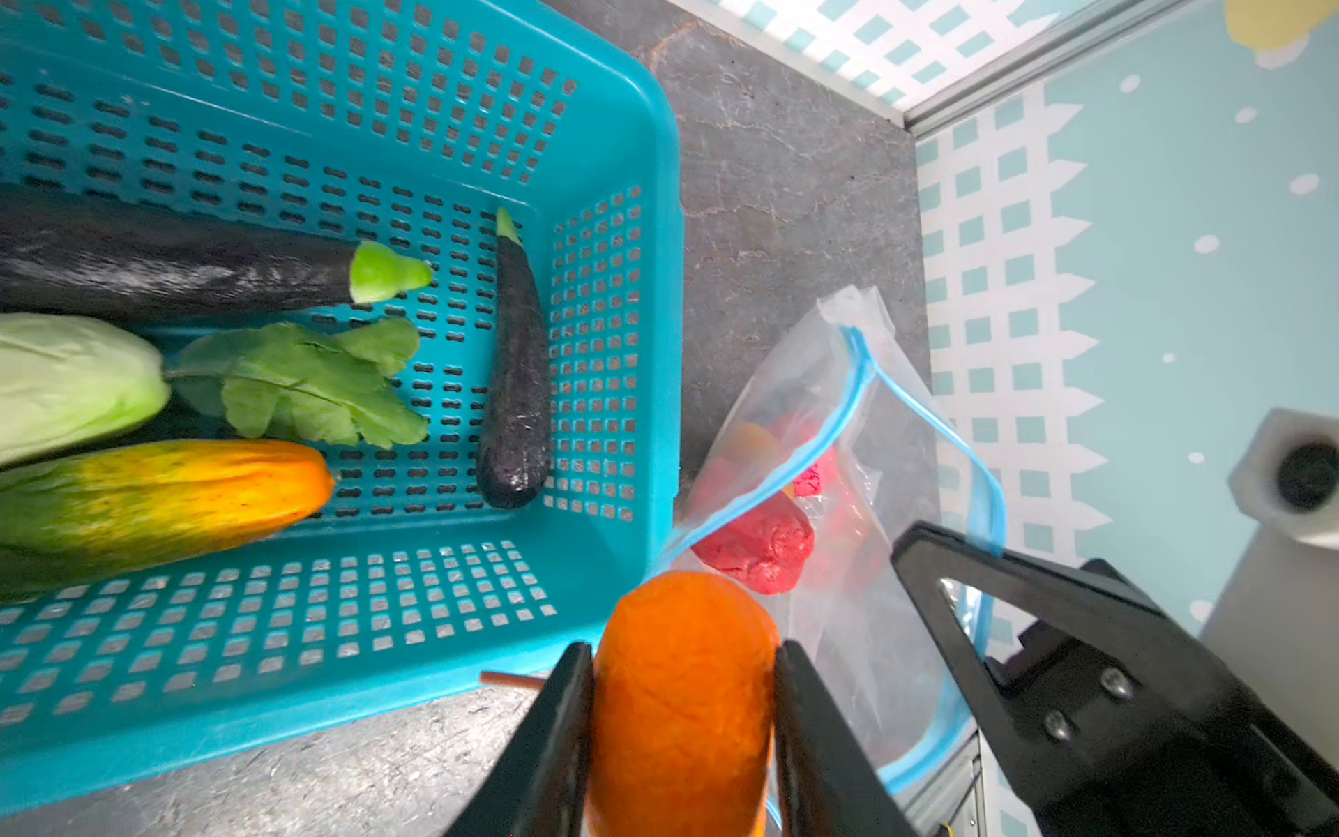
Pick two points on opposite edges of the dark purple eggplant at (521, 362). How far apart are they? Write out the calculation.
True size ≈ 13.1 cm
Edges: (511, 508), (529, 265)
Size in the image = sqrt((529 - 511)^2 + (508 - 265)^2) = 244 px
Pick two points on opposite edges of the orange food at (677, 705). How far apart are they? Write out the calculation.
True size ≈ 3.0 cm
Edges: (594, 701), (772, 711)
Size in the image = sqrt((772 - 594)^2 + (711 - 701)^2) = 178 px
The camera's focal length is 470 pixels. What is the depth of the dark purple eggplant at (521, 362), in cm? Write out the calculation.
Distance from the camera = focal length * true size / size in the image = 470 * 13.1 / 244 = 25.2 cm
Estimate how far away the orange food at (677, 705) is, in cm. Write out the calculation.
Distance from the camera = focal length * true size / size in the image = 470 * 3.0 / 178 = 7.9 cm
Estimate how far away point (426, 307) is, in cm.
26.3
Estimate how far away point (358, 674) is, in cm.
15.7
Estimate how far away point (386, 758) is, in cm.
24.5
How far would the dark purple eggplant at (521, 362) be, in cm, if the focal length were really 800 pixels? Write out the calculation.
Distance from the camera = focal length * true size / size in the image = 800 * 13.1 / 244 = 43.0 cm
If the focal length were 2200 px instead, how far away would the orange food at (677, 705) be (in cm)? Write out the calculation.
Distance from the camera = focal length * true size / size in the image = 2200 * 3.0 / 178 = 37.1 cm
